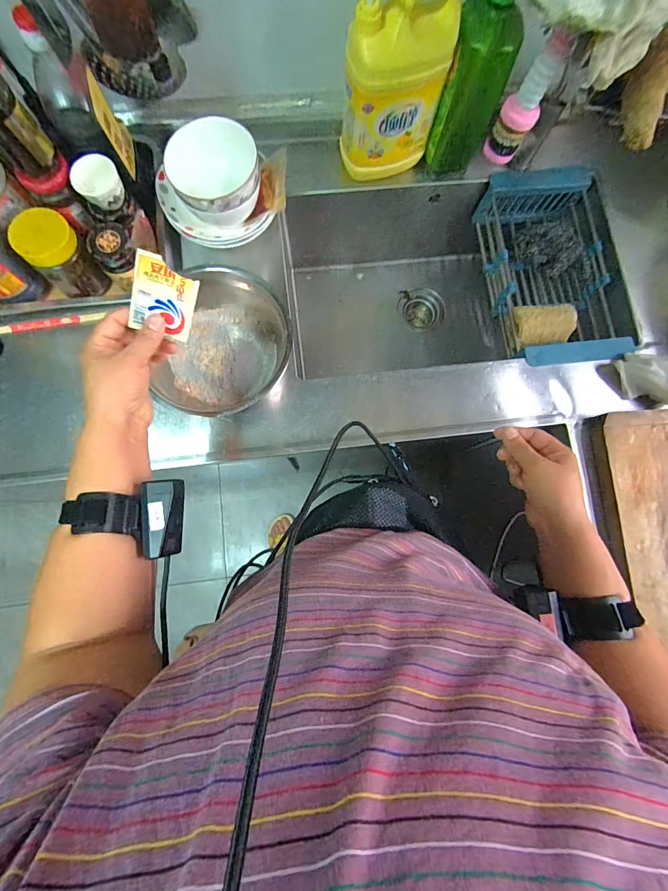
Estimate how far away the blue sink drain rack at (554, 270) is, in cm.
70.7
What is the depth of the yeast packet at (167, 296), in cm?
36.8
